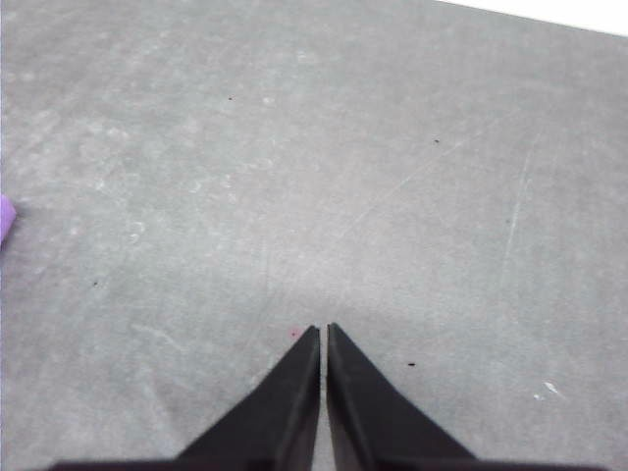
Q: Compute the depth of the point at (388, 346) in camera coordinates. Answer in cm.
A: 33 cm.
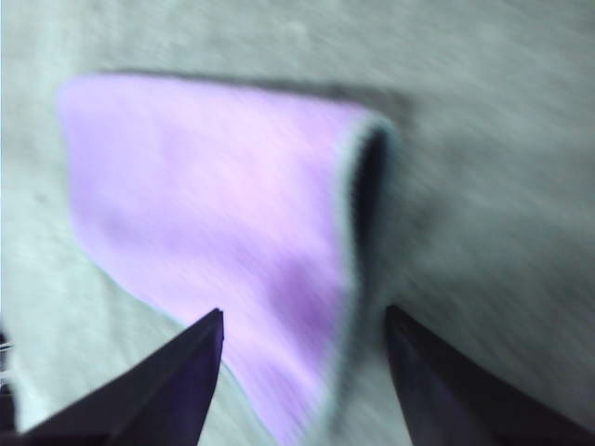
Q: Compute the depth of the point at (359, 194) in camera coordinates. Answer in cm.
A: 13 cm.
